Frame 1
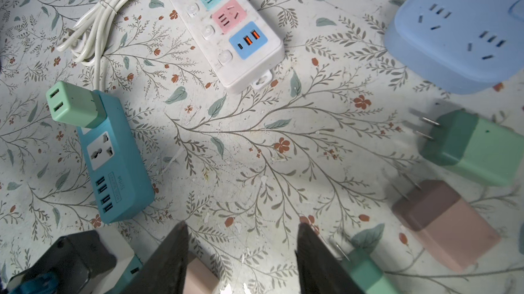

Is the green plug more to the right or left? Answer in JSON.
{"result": "left"}
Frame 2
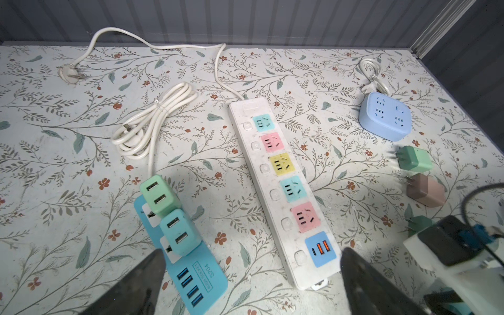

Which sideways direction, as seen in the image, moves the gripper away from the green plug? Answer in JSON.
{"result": "left"}
